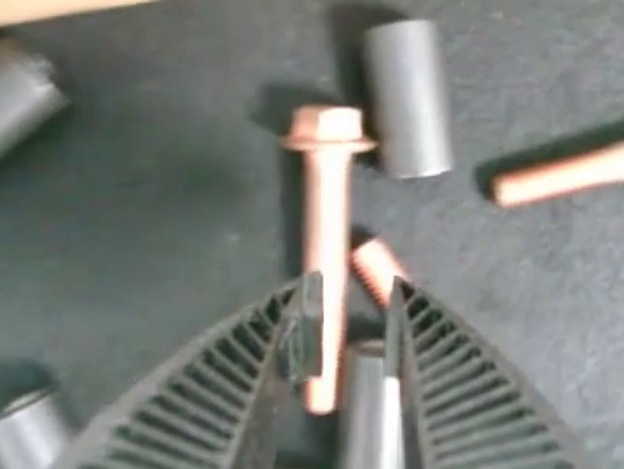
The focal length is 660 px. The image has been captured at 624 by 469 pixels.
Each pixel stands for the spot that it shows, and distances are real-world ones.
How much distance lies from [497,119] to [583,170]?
0.022 meters

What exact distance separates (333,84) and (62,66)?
0.058 meters

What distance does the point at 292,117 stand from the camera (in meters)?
0.146

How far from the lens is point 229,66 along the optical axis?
0.469 ft

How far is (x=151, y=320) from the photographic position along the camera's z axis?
154mm

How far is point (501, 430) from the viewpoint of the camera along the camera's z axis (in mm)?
88

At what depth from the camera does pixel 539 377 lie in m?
0.159

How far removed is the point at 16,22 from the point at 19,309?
0.062 m

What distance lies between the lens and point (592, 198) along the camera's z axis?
14.9cm

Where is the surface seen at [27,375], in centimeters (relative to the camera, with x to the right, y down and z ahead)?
(-6.4, 3.2, 15.6)

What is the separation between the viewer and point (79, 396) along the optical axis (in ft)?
0.517

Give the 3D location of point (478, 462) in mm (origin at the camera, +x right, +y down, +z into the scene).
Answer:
(21, 29, 84)

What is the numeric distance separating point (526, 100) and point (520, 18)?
0.058 ft

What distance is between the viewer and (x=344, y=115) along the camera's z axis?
0.144 metres

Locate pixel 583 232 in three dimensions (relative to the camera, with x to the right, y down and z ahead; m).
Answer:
(0.063, 0.000, 0.150)

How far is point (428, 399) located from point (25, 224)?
0.099 metres

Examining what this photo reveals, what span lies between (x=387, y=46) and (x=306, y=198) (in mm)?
37

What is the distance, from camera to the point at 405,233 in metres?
0.150
